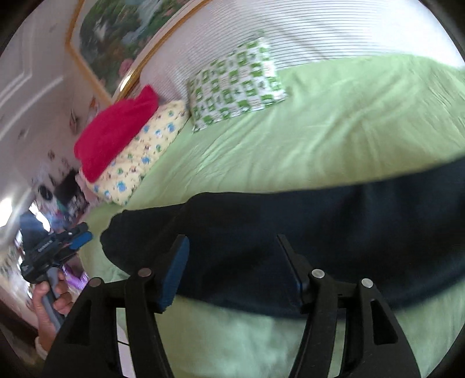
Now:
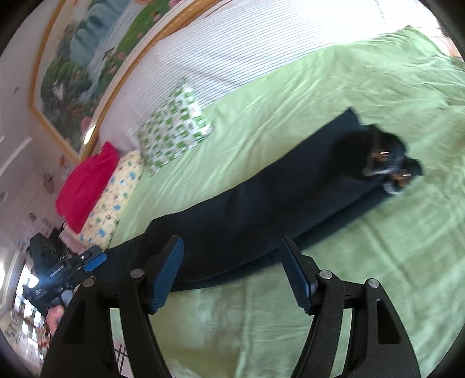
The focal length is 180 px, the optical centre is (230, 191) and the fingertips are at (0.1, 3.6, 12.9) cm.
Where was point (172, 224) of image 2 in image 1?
[239, 209]
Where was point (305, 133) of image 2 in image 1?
[423, 144]
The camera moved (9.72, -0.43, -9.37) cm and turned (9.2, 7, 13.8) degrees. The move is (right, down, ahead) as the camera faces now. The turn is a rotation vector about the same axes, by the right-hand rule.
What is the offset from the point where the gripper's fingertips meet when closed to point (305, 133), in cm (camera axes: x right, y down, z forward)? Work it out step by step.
Match in image 1: (423, 144)
Lens distortion: too large to triangulate
Estimated depth ≈ 25.6 cm
Right of the camera ≈ 11.9 cm
Down from the camera ≈ -9.3 cm
From the fingertips = (right, down, depth) - fingertips = (11.9, -9.3, 25.6) - (0.1, 3.6, 12.9) = (11.8, -12.9, 12.7) cm
Between the fingers? no
